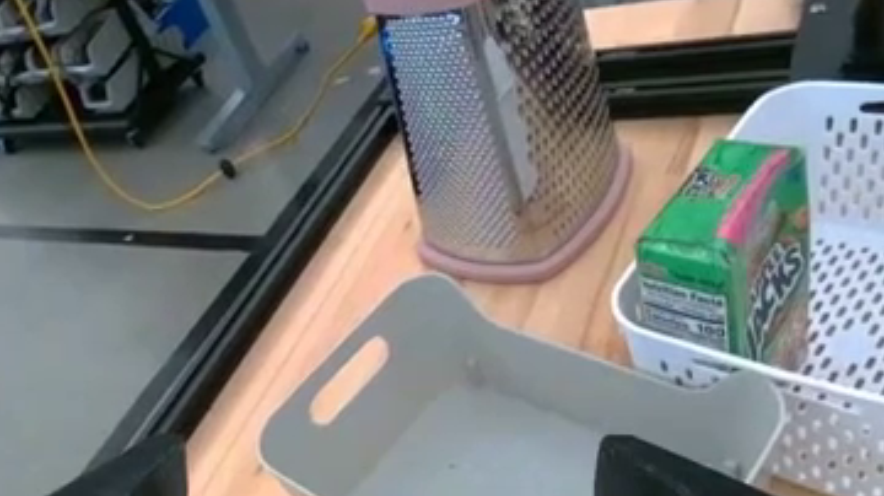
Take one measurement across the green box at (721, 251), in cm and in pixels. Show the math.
True size ≈ 9.1 cm
Edges: (719, 350), (724, 139)
Size in the image = √((724 − 719)² + (350 − 139)²) = 211 px
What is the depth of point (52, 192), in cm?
304.5
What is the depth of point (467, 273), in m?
0.529
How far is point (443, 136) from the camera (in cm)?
47.5
